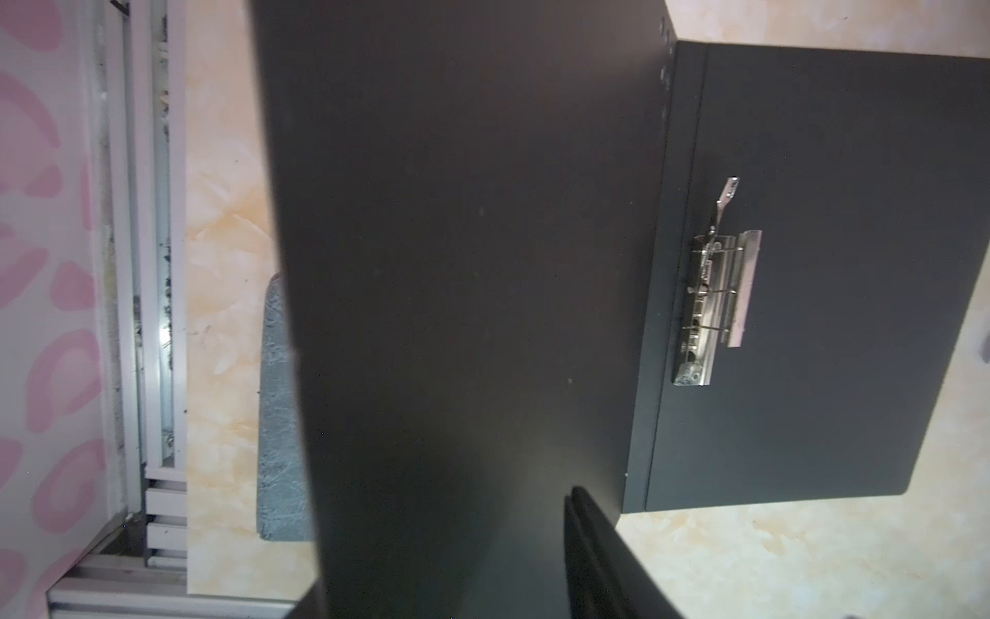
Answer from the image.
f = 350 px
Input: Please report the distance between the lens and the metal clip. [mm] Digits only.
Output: 230
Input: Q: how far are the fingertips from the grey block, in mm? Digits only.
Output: 174
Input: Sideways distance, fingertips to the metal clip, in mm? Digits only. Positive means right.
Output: 163
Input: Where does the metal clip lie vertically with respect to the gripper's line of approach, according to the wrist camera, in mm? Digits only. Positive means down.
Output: -14
